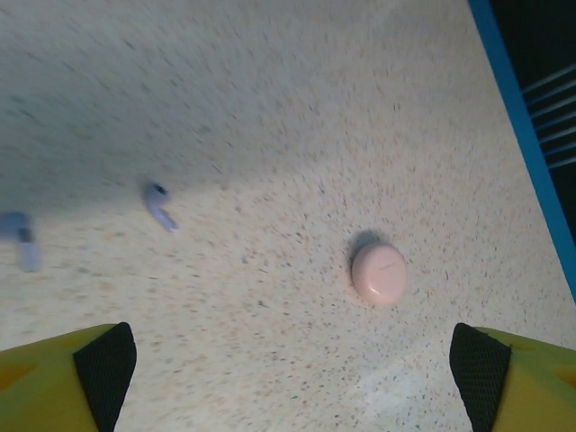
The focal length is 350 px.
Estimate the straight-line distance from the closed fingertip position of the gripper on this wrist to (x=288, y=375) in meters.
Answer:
0.166

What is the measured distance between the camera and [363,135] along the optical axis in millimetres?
319

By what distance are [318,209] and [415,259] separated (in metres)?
0.108

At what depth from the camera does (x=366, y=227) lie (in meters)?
0.298

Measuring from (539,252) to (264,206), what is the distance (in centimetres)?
35.2

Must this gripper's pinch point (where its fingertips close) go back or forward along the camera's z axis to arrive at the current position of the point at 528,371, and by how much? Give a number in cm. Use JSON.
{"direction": "back", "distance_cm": 2.5}

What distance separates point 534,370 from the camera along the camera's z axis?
68 millimetres

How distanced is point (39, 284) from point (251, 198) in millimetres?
137

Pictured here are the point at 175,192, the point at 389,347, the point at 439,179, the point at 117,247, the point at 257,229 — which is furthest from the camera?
the point at 439,179

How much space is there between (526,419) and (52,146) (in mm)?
243

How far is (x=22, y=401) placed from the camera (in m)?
0.061

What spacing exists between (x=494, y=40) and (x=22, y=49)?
0.541 meters

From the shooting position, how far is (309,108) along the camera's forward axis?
0.973ft

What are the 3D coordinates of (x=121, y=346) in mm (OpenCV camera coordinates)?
(-42, 33, 88)

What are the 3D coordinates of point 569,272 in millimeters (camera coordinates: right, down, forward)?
(354, 71, 436)

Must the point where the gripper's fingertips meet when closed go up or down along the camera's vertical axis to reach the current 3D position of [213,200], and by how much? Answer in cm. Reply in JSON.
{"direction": "up", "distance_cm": 4.5}

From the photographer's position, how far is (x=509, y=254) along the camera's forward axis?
15.06 inches

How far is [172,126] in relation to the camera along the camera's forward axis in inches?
9.43

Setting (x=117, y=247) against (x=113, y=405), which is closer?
(x=113, y=405)

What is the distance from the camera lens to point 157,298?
21.3cm

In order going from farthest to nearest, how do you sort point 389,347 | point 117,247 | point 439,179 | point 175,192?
point 439,179 > point 389,347 > point 175,192 > point 117,247

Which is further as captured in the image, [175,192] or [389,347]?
[389,347]

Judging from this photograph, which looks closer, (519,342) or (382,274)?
(519,342)

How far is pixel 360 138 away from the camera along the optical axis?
316mm

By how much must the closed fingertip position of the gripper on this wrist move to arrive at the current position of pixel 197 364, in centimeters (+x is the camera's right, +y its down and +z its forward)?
(-5.7, 5.8, 12.2)

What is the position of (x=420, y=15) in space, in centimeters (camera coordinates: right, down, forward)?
(15.3, -23.0, 39.9)

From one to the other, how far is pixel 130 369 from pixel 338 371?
19.8 centimetres
